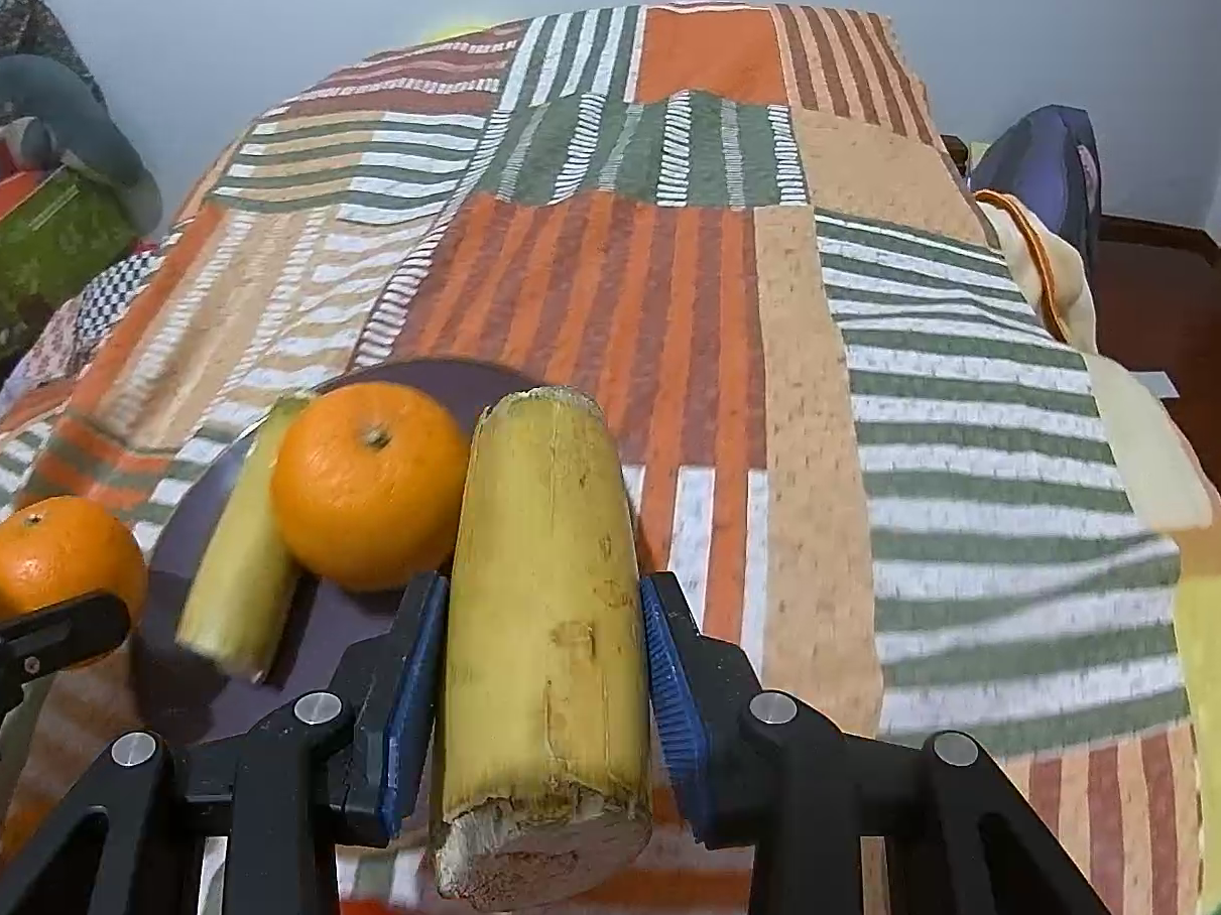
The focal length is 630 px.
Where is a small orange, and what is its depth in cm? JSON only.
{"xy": [367, 484], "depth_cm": 17.0}
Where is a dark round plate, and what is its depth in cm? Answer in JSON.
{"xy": [189, 702], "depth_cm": 18.0}
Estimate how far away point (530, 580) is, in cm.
10.1
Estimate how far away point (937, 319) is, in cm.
23.3
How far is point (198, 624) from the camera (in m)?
0.17
